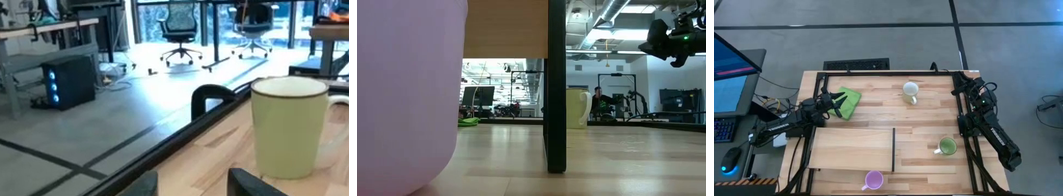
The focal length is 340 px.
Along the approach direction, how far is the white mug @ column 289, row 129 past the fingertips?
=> 28.7 centimeters
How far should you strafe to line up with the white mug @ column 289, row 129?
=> 14.6 centimeters to the right
